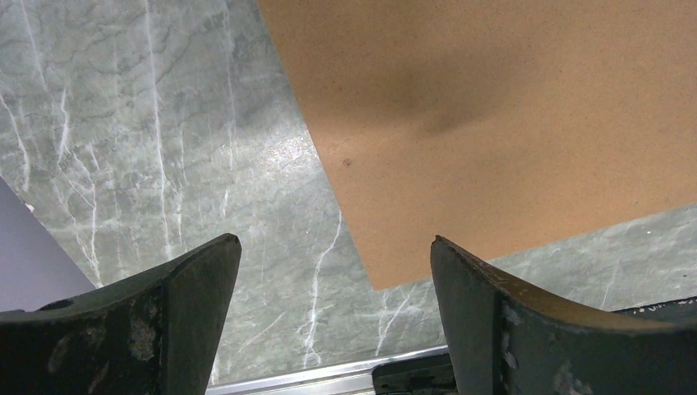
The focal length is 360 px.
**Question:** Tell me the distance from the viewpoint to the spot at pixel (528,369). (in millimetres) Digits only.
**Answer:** 70

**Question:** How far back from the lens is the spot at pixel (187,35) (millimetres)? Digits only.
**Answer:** 163

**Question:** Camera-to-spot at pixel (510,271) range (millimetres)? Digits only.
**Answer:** 255

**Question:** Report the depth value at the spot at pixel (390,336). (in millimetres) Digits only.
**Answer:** 285

